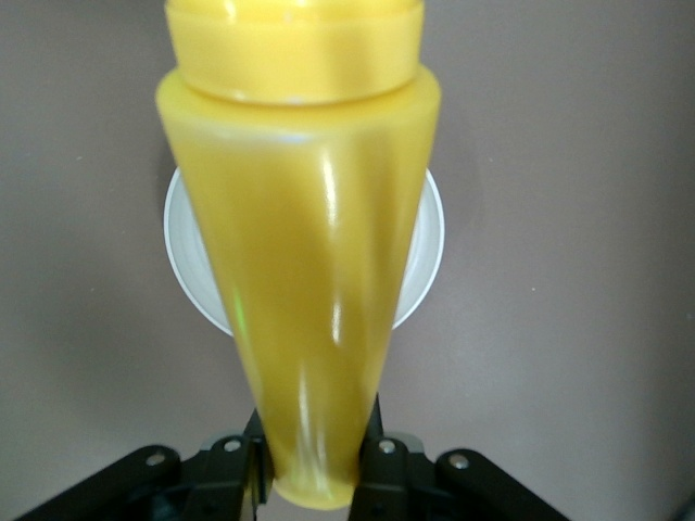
Prompt: Next, the distance between the surface at (672, 280) and the surface at (405, 470). Report lengths in meters.
Response: 0.379 m.

Prompt: Of the two, the surface at (636, 439) and the surface at (402, 22), which one is farther back?
Response: The surface at (636, 439).

Prompt: How distant is the surface at (666, 395) from the surface at (636, 439) (meters)?
Response: 0.064 m.

Prompt: Seen from the camera, which is farther off, the surface at (666, 395) or the surface at (405, 470)?
Response: The surface at (666, 395).

Prompt: How far back from the lens is the surface at (395, 53) (meters)?
Response: 0.197 m.

Prompt: Can you tell how far the surface at (594, 204) is from the camera (meters)?
Response: 0.332 m.

